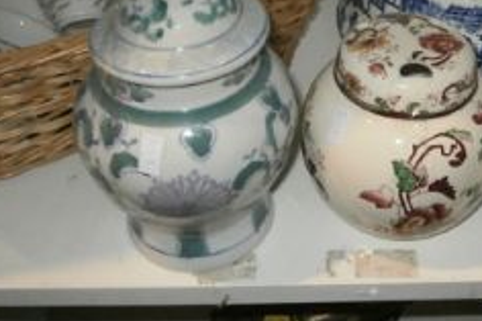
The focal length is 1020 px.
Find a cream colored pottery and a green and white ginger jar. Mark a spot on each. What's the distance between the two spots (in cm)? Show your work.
Cream colored pottery: pixel (403, 129), depth ≈ 67.6 cm
Green and white ginger jar: pixel (188, 113), depth ≈ 64.7 cm
Gap across the image ≈ 14.0 cm
Depth gap = 67.6 − 64.7 = 2.9 cm
Straight-line distance = √(gap across the image² + depth gap²) = √(14.0² + 2.9²) = 14.3 cm
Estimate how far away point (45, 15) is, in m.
0.807
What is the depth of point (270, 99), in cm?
67.8
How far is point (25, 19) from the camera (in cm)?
78.2
